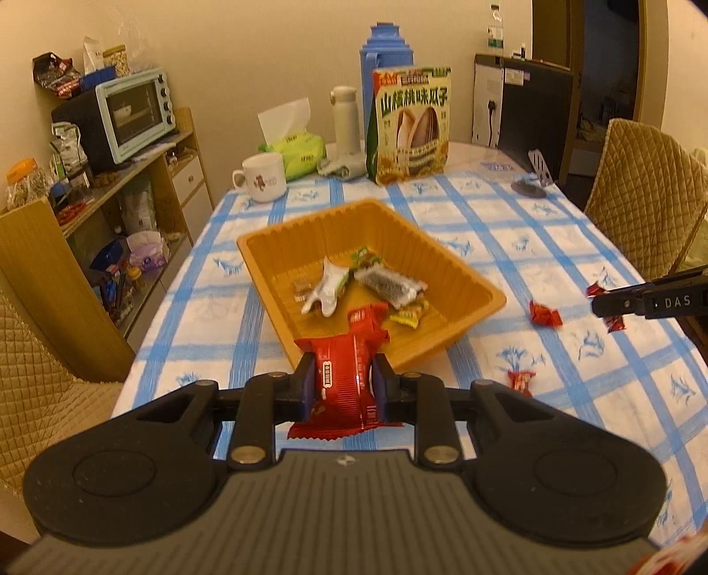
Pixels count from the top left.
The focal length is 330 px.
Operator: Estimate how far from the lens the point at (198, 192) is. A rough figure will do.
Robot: That's 131 cm.
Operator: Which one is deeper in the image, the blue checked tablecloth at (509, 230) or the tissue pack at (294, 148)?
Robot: The tissue pack is more distant.
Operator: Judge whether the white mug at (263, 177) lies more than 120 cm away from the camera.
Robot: no
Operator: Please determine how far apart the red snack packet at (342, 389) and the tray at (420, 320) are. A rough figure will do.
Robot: 25 cm or so.
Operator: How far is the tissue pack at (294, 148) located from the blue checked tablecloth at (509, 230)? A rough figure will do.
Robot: That's roughly 49 cm.
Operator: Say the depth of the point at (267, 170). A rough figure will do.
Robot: Depth: 60 cm.
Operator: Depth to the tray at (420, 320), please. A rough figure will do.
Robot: It's about 37 cm away.
